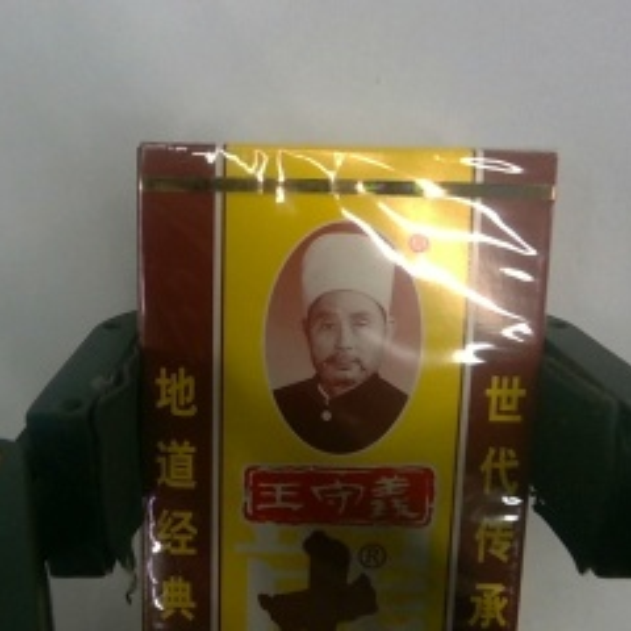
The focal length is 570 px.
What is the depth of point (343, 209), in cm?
7.1
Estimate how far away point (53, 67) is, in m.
0.101
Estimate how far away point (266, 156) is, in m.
0.070
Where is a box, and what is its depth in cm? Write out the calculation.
Position in the image: (343, 264)
Opposite edges: (143, 387), (535, 387)
Apparent size = 535 - 143 = 392 px
Physical size ≈ 5.2 cm
Depth = focal length * physical size / apparent size = 570 * 5.2 / 392 = 7.6 cm
